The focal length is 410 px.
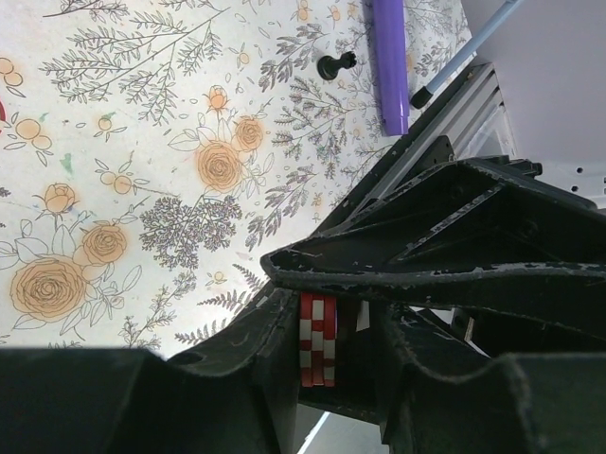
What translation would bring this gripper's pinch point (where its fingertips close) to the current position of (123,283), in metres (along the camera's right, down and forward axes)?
(-0.138, 0.019, 0.150)

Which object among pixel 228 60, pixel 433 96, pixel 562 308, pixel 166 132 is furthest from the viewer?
pixel 433 96

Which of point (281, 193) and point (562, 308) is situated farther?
point (281, 193)

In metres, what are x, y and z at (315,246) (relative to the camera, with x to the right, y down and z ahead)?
(0.004, 0.006, 0.126)

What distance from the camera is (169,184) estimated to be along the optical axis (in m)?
0.318

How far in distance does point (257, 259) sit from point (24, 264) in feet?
0.548

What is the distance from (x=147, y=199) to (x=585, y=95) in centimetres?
65.3

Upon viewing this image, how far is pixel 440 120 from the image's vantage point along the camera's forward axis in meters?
0.563

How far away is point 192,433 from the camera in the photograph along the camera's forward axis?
4.8cm

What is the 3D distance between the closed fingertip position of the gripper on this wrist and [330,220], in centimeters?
28.1

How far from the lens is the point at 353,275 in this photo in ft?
0.366

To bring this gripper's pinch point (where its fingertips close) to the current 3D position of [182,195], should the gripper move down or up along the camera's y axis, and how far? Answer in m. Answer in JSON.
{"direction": "up", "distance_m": 0.045}

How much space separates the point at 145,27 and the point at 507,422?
1.126ft

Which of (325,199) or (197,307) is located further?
(325,199)

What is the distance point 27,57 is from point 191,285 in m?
0.182

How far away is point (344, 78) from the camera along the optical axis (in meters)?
0.437

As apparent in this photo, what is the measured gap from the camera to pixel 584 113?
24.12 inches

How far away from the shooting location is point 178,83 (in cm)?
32.2

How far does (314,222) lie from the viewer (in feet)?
1.353

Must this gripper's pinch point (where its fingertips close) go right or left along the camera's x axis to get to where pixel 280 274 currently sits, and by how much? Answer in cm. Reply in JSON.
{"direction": "left", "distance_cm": 1.8}

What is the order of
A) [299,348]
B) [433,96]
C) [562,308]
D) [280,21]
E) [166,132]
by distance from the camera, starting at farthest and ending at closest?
[433,96], [280,21], [166,132], [299,348], [562,308]

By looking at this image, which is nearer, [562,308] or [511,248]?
[562,308]

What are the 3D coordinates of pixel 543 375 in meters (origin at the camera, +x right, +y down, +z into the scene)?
(0.020, 0.012, 0.031)

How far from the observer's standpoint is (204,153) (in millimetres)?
336

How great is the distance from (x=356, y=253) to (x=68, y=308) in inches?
9.17

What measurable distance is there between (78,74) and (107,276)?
13.5cm

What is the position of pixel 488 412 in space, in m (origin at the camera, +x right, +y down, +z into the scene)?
(0.017, 0.017, 0.036)
